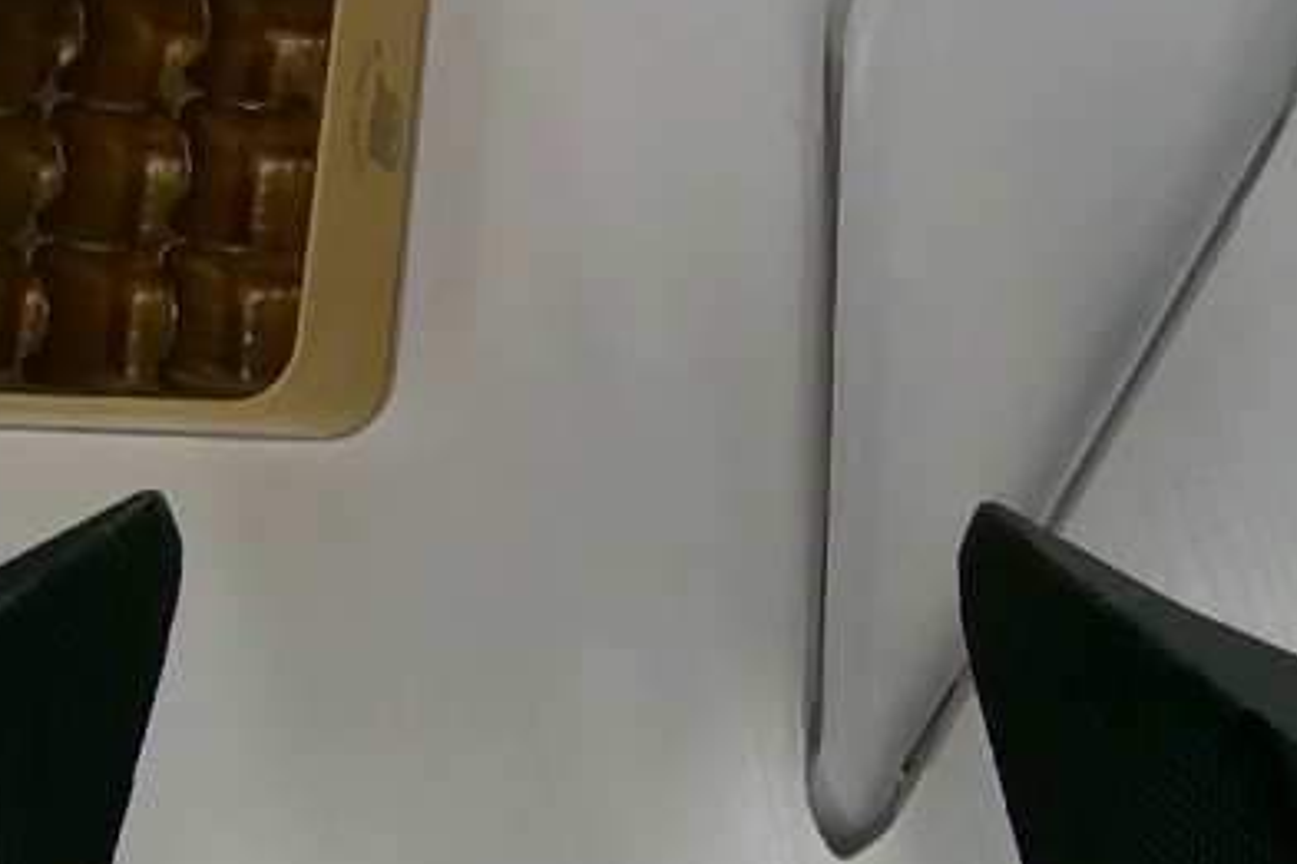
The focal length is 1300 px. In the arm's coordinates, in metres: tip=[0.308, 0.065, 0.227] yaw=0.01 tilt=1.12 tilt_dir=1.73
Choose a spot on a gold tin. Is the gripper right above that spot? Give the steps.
Gold tin: pixel (114, 100)
Going straight down, the gripper lands at: (795, 624)
Offset right in the picture: about -0.191 m
Offset up in the picture: about 0.152 m
Picture right, in the arm's axes = (cos(yaw), sin(yaw)) = (cos(0.01), sin(0.01)) = (1.000, 0.010)
Picture up, in the arm's axes = (-sin(yaw), cos(yaw)) = (-0.010, 1.000)
Move = offset right * picture right + offset up * picture up = -0.191 * (1.000, 0.010) + 0.152 * (-0.010, 1.000) = (-0.193, 0.150) m
Target = tip + move = (0.308, 0.065) + (-0.193, 0.150) = (0.115, 0.215) m
Length of the move = sqrt((-0.193)^2 + 0.150^2) = 0.244 m
Lined up (within 0.02 m)? 0.244 >= 0.02, so no
